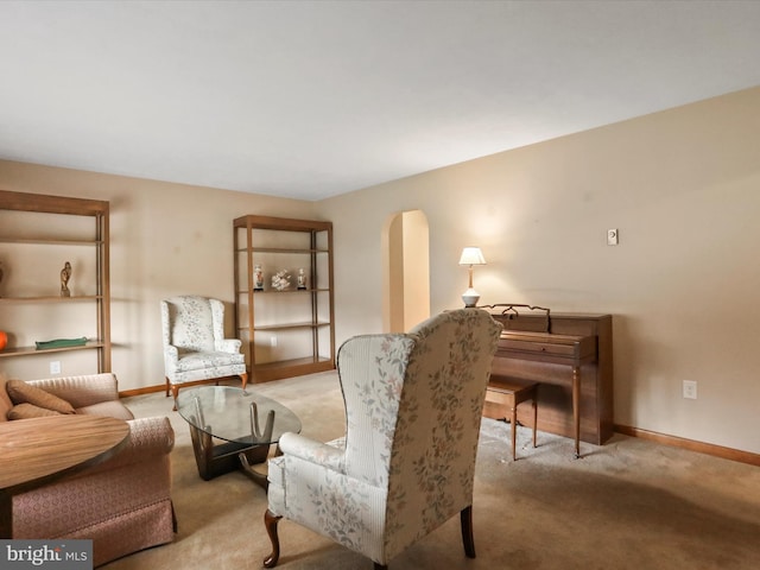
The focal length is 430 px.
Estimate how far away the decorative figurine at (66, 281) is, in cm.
403.9
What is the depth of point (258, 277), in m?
5.305
